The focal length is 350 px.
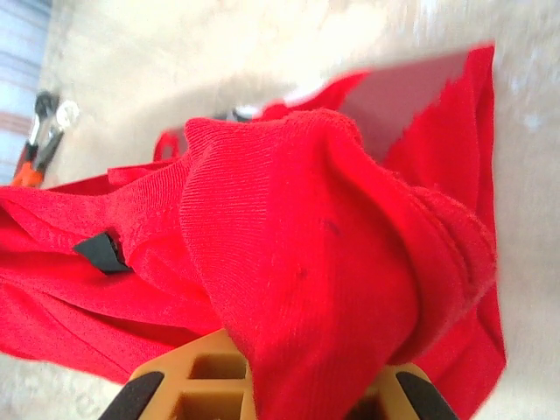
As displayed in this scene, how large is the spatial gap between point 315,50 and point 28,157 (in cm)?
50.2

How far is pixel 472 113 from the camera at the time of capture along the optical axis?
14.7 cm

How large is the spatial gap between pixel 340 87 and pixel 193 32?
187 millimetres

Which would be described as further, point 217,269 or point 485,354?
point 485,354

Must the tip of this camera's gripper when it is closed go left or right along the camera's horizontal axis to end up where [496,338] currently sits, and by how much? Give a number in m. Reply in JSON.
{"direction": "right", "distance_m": 0.086}

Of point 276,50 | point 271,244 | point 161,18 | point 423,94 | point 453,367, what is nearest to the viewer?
point 271,244

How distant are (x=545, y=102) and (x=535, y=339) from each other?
9.5cm

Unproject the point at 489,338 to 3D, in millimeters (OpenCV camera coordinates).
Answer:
(85, 52, 136)

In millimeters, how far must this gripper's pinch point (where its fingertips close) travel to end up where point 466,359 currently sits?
87

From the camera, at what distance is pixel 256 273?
2.44 inches

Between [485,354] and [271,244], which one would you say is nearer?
[271,244]

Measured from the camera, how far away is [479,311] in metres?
0.14

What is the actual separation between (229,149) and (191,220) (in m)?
0.02

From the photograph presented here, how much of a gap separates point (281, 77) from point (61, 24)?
0.52m

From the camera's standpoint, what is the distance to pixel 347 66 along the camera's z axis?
0.667ft

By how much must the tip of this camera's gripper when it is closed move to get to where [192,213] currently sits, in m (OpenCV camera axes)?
(-0.018, -0.033, -0.023)

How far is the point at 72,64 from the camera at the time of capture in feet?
1.65

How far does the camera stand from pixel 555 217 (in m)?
0.13

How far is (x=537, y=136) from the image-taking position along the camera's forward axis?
0.14 meters

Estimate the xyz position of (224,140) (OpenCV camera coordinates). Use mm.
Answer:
(-11, -13, 68)

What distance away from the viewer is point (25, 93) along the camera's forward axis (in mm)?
629

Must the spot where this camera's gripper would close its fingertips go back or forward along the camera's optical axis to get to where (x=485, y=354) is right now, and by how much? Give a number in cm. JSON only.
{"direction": "forward", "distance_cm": 4.1}

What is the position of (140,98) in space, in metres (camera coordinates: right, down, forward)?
(-0.143, -0.114, 0.357)

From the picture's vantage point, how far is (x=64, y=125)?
48.6 centimetres

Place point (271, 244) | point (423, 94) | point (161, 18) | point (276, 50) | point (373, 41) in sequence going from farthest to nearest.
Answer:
point (161, 18), point (276, 50), point (373, 41), point (423, 94), point (271, 244)

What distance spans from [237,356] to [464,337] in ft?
0.34
